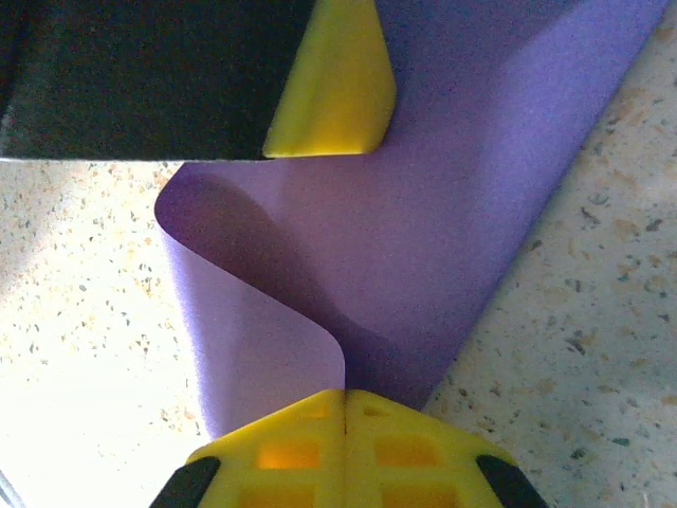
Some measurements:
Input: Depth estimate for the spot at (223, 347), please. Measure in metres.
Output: It's roughly 0.116 metres from the lens.
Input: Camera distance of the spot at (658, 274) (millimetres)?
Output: It's roughly 76 millimetres from the lens.
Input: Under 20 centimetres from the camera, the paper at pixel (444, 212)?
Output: yep
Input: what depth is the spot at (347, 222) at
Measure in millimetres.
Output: Approximately 101 millimetres.
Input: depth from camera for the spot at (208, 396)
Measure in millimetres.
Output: 120 millimetres, roughly.
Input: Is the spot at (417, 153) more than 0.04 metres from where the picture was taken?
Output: yep
